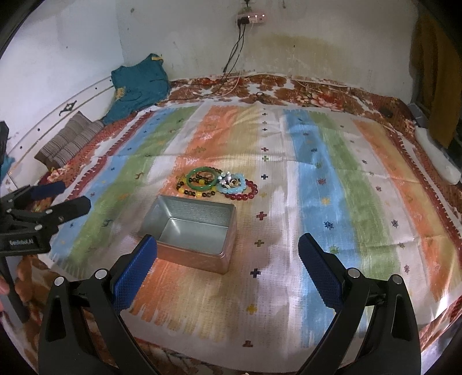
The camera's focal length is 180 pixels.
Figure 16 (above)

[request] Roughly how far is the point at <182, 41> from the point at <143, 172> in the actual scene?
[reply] Roughly 98.8 centimetres.
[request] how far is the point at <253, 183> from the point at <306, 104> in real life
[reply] That's roughly 59.2 centimetres.
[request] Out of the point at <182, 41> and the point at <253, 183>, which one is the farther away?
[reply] That would be the point at <182, 41>.
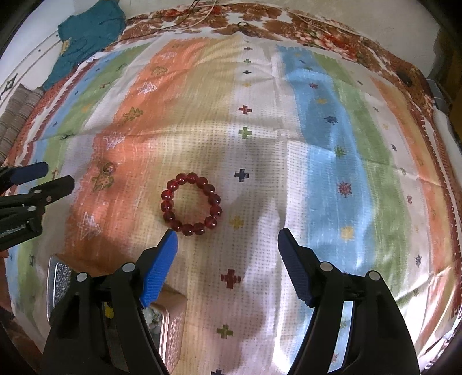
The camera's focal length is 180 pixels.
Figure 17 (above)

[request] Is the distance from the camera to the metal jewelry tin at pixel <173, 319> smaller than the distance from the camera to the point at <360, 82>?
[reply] Yes.
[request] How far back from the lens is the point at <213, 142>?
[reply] Roughly 21.8 centimetres from the viewpoint.
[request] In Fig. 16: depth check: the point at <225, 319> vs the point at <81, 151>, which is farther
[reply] I think the point at <81, 151>.
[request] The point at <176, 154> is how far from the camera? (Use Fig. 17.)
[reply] Its depth is about 21.8 centimetres.
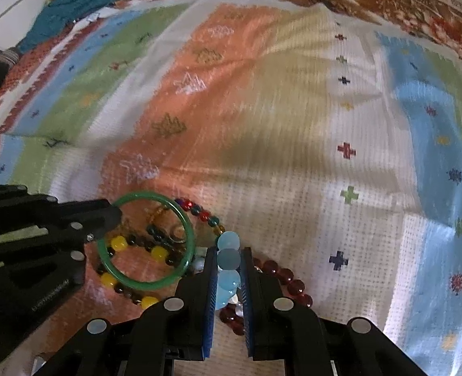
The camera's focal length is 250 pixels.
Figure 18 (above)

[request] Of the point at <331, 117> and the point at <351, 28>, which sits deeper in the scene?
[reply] Farther: the point at <351, 28>
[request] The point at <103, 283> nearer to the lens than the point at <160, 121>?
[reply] Yes.
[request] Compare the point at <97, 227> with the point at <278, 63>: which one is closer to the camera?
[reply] The point at <97, 227> is closer to the camera.
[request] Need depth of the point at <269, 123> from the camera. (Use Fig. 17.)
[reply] About 22.9 centimetres.
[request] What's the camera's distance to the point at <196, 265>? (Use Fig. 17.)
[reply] The depth is 16.8 centimetres.
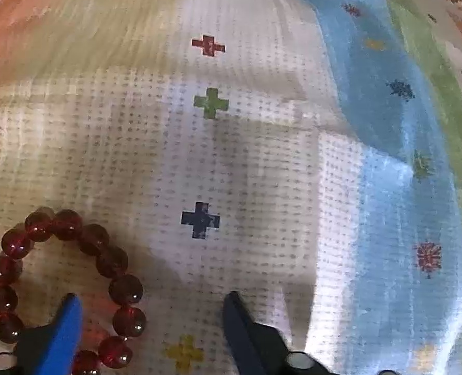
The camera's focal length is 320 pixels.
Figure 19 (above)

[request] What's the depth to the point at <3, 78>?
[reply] That's 13.5 centimetres.
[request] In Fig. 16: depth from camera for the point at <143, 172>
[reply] About 44.0 centimetres from the camera.
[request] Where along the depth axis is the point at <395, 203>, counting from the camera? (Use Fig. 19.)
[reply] Estimated at 16.6 centimetres.
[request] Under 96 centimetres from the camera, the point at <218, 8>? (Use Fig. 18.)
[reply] Yes.
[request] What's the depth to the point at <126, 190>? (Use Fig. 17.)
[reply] The depth is 19.8 centimetres.
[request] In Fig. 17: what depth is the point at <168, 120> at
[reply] 23.1 centimetres from the camera.
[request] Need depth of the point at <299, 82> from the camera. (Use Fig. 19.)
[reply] Roughly 18.4 centimetres from the viewpoint.
